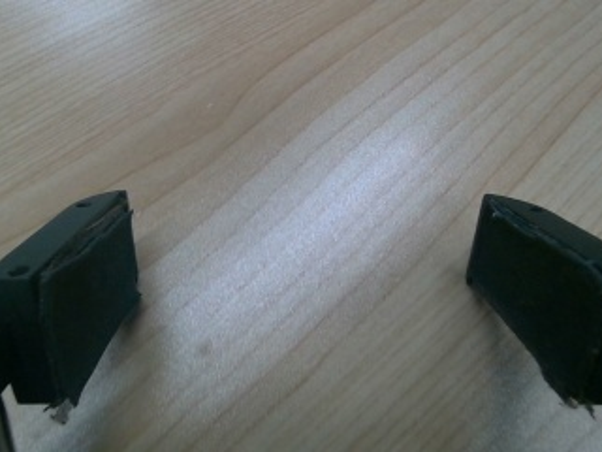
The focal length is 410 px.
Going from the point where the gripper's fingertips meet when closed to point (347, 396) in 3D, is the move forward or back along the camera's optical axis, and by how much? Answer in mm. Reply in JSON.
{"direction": "back", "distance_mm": 21}

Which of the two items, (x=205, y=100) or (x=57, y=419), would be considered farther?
(x=205, y=100)

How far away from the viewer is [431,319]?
101 millimetres

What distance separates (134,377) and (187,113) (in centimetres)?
7.4

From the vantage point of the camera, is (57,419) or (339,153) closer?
(57,419)

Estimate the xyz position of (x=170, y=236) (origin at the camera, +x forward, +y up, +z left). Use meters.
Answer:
(0.104, -0.003, 0.034)

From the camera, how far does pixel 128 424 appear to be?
86mm

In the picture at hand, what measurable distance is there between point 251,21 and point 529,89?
0.094m

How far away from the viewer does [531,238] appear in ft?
0.261

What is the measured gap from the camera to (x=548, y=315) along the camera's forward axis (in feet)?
0.254

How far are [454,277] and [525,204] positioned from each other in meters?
0.026

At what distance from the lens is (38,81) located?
120mm

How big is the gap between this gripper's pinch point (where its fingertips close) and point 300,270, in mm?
11

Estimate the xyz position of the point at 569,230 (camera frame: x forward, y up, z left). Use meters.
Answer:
(0.079, -0.001, -0.050)

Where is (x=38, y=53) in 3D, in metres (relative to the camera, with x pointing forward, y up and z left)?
(0.125, 0.055, 0.084)

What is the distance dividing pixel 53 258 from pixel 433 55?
128 mm

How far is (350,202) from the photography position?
0.112 metres

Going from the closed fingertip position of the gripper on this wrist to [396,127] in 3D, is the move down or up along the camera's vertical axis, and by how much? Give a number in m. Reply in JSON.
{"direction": "up", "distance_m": 0.036}

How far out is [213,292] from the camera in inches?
3.89

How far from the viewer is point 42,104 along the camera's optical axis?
11.7 cm

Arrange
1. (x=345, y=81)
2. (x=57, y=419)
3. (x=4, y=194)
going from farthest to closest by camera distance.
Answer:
(x=345, y=81)
(x=4, y=194)
(x=57, y=419)

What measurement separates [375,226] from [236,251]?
3.7 cm

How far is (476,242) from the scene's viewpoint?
9.4 cm

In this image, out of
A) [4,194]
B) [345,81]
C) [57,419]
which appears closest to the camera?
[57,419]

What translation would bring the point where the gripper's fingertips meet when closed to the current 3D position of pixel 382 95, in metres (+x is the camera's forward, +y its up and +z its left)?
(0.016, 0.047, -0.022)

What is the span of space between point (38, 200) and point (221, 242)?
2.01 inches

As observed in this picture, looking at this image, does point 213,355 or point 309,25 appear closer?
point 213,355
